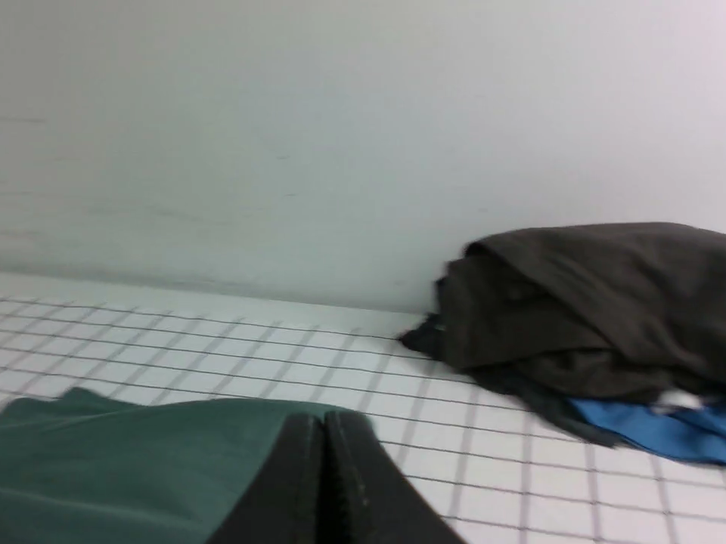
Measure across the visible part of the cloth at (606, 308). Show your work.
Actual span ≈ 16.5 cm
Opposite edges: (603, 398), (609, 225)
Span in the image = √((609 − 603)² + (398 − 225)²) = 173 px
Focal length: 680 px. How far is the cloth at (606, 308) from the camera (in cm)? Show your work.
Depth = focal length × actual span ÷ span in the image = 680 × 16.5 ÷ 173 = 64.9 cm
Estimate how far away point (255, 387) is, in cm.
66.3
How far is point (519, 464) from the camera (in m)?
0.54
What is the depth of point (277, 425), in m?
0.49
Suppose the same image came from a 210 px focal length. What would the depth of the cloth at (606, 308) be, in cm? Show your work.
Depth = focal length × actual span ÷ span in the image = 210 × 16.5 ÷ 173 = 20.0 cm
